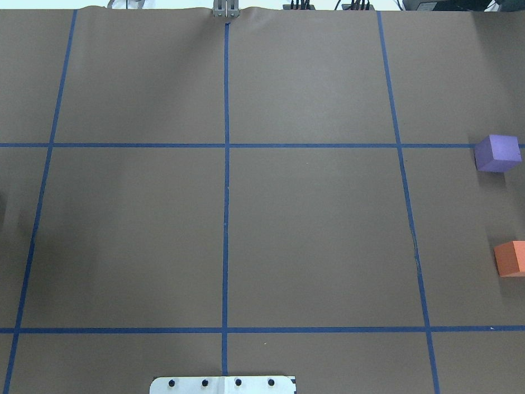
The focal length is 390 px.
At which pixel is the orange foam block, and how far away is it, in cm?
(514, 259), 76.7 cm
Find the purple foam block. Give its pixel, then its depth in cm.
(500, 153), 83.2 cm
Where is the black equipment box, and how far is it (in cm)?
(482, 1), 115.4 cm
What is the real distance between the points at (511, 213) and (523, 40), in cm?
49.9
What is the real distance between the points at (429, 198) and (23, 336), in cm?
87.9
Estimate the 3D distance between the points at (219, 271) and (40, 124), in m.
0.54
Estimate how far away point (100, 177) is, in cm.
86.6
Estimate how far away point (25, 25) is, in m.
1.02
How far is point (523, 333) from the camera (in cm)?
76.1
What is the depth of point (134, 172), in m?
0.87
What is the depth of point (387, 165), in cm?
88.9
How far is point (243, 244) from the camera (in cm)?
82.0
